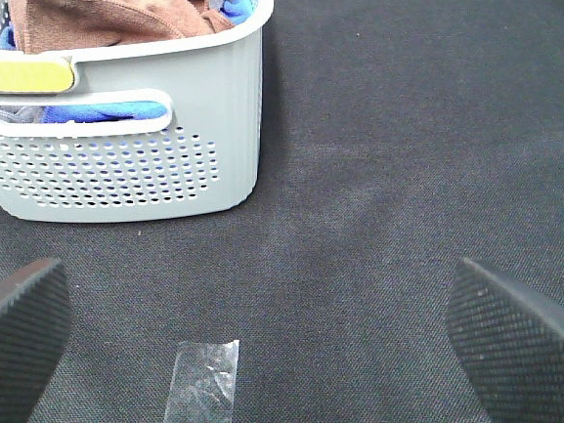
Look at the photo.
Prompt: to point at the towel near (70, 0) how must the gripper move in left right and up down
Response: 160 millimetres to the left; 58 millimetres up

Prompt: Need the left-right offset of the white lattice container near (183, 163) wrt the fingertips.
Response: 55 millimetres to the left

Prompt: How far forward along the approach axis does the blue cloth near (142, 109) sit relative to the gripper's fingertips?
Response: about 230 millimetres

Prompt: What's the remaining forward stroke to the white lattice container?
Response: about 242 millimetres

